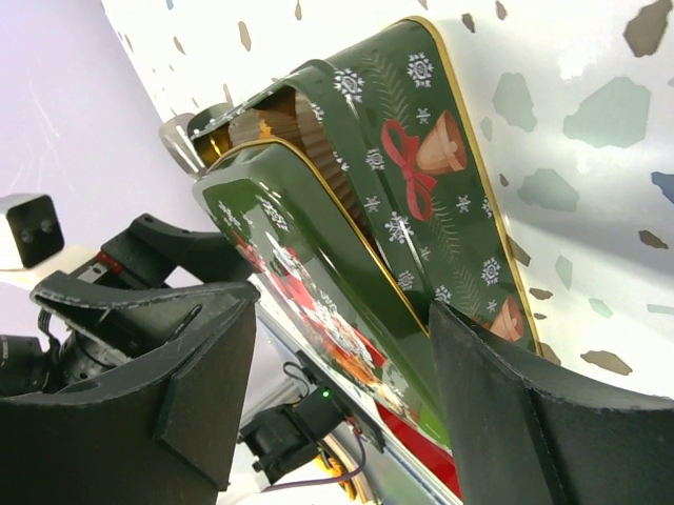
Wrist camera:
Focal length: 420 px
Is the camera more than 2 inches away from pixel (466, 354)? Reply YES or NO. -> YES
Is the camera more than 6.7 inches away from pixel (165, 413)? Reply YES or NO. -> NO
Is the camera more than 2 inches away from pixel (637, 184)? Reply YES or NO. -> YES
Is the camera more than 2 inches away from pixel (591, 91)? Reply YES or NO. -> YES
